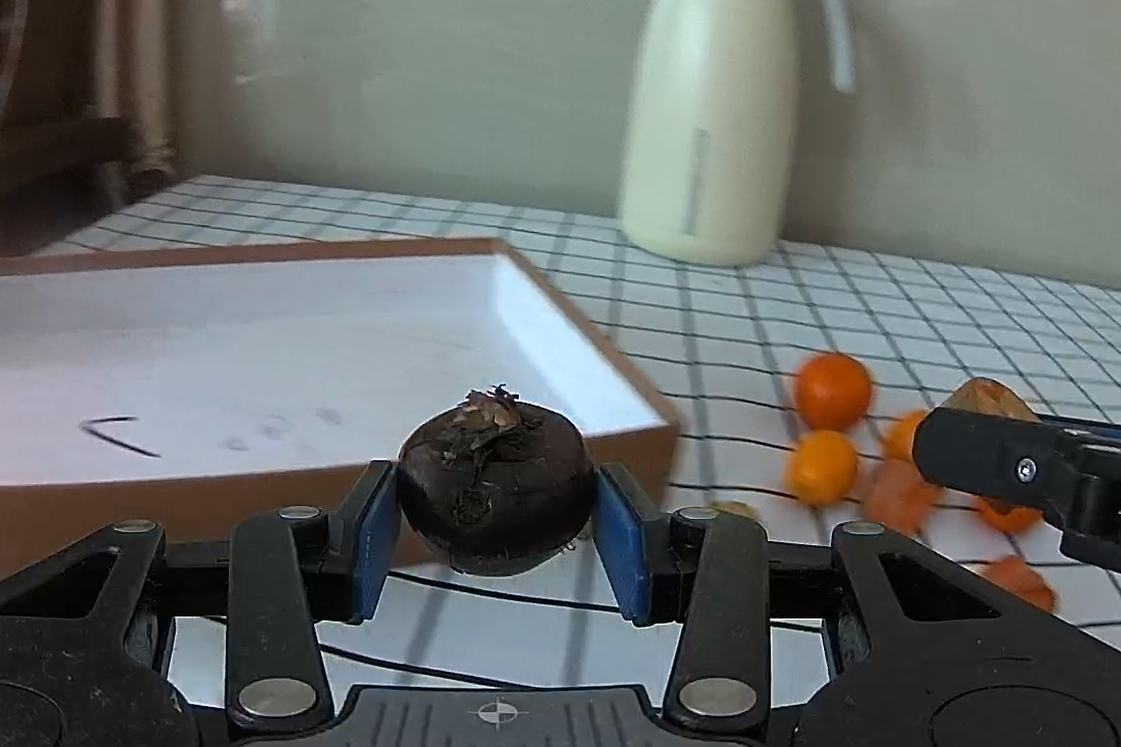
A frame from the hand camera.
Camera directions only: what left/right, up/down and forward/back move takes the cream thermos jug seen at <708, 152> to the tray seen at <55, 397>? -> 361 mm left, 154 mm down and 213 mm back
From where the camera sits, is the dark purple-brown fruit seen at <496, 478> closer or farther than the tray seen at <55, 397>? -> closer
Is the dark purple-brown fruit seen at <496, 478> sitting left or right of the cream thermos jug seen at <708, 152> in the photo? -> left
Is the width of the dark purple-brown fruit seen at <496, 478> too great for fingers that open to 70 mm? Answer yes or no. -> no
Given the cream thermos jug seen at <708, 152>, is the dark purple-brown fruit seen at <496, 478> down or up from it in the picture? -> down
